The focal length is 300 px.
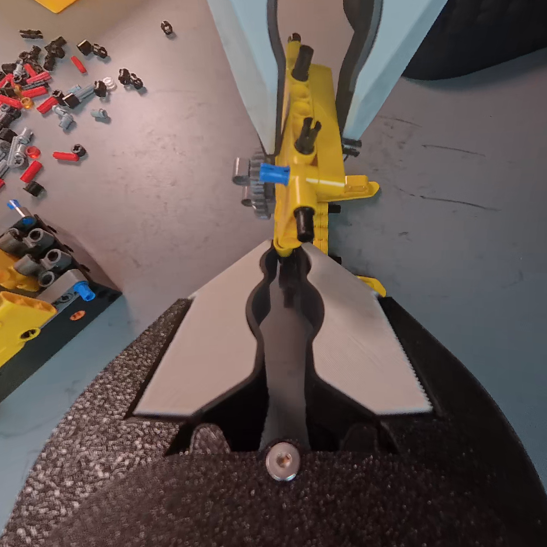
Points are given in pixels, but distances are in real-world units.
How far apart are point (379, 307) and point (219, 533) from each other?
68 millimetres

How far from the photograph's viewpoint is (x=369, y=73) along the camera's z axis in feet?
0.26

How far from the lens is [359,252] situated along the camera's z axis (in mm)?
165

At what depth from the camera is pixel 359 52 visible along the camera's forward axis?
7.8cm

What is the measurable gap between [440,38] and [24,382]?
31.4 centimetres

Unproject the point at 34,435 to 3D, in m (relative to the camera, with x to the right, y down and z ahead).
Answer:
(-0.117, 0.080, 0.155)

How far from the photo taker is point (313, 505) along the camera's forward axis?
0.05 meters

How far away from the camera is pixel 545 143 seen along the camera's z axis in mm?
171

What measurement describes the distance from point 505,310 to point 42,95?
1.102 ft

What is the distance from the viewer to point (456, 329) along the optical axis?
146 mm

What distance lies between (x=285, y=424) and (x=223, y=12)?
15.4 centimetres

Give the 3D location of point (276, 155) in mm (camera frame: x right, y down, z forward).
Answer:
(2, -40, 101)

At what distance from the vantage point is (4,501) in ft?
0.48

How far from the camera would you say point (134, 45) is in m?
0.24

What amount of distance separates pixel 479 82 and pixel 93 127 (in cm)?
26.6

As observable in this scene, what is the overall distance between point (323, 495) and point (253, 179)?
97 mm

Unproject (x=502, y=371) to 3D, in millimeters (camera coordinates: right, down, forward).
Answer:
(112, 48, 137)

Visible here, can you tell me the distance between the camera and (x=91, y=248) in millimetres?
185
